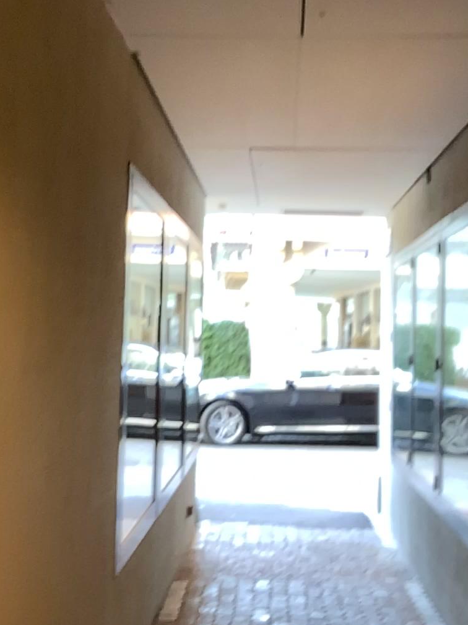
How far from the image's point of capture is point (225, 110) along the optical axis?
4968 millimetres

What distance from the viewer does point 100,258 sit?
3.44m

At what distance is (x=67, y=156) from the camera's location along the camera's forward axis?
284 centimetres

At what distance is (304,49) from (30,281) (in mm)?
1745

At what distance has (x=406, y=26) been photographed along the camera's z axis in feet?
11.3

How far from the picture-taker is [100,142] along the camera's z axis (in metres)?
3.36

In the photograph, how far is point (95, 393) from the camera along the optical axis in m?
3.42

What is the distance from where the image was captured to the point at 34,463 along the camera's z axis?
2.61 meters

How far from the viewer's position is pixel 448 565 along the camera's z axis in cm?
490

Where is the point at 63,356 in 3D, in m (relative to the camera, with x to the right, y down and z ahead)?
(-0.50, 0.13, 2.89)

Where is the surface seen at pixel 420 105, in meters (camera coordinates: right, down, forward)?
(0.88, -0.97, 4.66)

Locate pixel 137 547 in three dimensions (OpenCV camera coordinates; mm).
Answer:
(-450, 1091, 4676)

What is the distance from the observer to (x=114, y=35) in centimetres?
358
